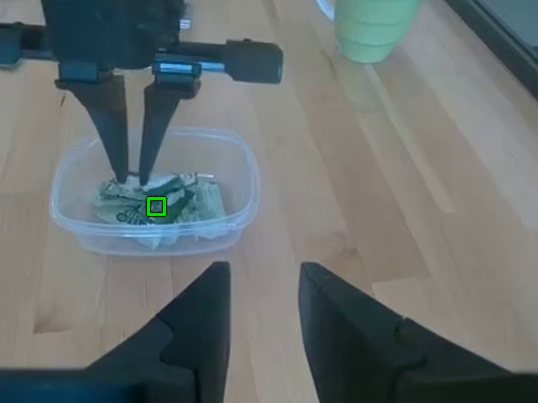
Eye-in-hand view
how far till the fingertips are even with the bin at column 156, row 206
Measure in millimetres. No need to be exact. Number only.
211
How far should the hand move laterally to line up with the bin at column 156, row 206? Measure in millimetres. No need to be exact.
left 60
